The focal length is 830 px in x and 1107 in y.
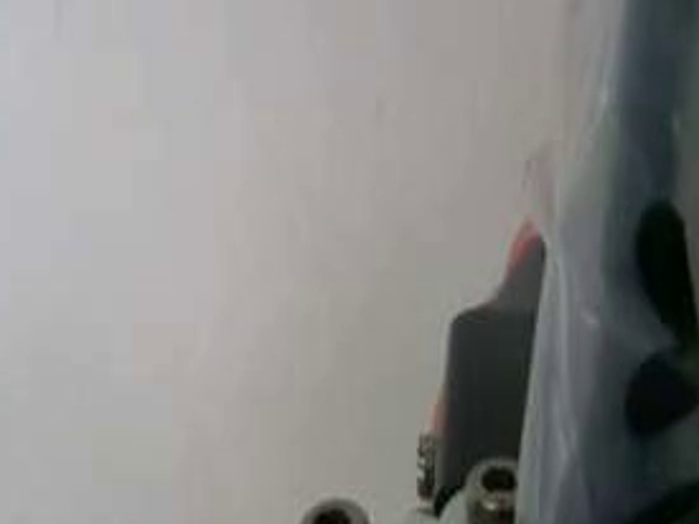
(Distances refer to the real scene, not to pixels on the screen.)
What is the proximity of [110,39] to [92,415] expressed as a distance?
0.128 m

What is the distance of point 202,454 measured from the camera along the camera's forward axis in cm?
41.2

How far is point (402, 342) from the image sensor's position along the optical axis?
1.391ft

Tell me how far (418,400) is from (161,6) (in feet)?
0.615

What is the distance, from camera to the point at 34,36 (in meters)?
0.381

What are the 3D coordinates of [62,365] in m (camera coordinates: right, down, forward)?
(-0.126, 0.035, 0.397)

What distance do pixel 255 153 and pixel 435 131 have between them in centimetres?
8.9

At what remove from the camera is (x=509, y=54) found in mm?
419

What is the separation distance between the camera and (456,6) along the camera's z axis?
1.351ft

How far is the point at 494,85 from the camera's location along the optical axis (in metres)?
0.419

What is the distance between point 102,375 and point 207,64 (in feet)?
0.384

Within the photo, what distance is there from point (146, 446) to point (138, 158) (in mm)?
101

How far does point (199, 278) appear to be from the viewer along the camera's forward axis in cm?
40.3

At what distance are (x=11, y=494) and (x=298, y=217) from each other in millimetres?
159

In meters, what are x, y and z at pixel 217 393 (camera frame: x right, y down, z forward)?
(-0.061, 0.047, 0.410)

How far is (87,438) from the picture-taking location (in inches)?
15.81

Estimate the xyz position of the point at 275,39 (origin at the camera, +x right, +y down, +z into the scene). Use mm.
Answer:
(-32, -78, 399)

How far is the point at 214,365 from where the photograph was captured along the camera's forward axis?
1.341 feet
